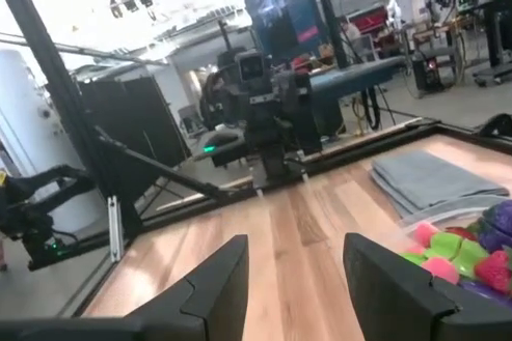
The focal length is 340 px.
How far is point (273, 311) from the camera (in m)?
0.384
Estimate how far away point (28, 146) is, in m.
3.546
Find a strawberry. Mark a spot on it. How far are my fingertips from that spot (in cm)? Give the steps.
Where the fingertips would meet: pixel (297, 246), depth ≈ 10.9 cm
Strawberry: pixel (493, 273), depth ≈ 25.9 cm
Forward = object depth − fingertip depth = 25.9 − 10.9 = 15.0 cm
Right of the fingertips ≈ 16.7 cm
Down from the fingertips ≈ 4.7 cm
Distance = √(forward² + right² + down²) = √(15.0² + 16.7² + 4.7²) = 22.9 cm
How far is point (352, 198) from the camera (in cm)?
58.6
